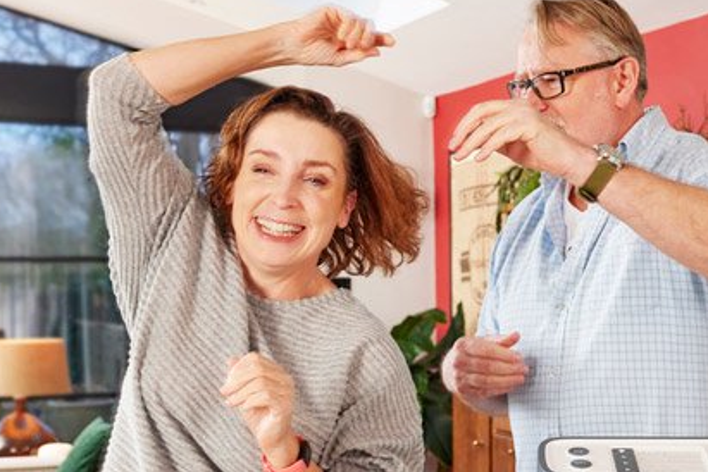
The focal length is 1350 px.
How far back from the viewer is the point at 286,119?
5.52 ft

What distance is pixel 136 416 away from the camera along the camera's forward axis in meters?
1.58

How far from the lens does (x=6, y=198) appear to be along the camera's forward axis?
7616 mm

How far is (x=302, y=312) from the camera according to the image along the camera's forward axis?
166 centimetres

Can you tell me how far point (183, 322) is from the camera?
1616 mm

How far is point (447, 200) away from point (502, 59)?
1138mm

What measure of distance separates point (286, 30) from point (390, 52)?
207 inches

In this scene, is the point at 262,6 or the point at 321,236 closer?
the point at 321,236

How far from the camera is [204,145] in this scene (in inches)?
314

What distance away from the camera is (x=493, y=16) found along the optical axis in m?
5.70

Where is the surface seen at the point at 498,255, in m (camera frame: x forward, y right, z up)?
(2.06, 0.22, -0.03)

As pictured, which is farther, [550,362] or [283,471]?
[550,362]

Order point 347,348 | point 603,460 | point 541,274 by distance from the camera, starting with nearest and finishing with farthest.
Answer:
point 603,460 < point 347,348 < point 541,274

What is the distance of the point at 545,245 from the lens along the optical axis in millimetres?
1960

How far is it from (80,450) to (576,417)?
3246 millimetres

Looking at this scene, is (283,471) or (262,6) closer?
(283,471)

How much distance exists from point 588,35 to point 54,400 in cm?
620

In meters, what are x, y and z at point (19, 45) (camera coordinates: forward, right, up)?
(7.69, -1.83, 1.04)

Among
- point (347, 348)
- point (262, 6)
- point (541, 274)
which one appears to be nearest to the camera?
point (347, 348)

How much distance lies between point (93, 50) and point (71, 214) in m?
0.93

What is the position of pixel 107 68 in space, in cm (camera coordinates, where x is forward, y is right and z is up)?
(163, -29, 20)

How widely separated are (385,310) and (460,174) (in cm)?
95

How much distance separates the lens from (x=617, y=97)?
6.24 ft
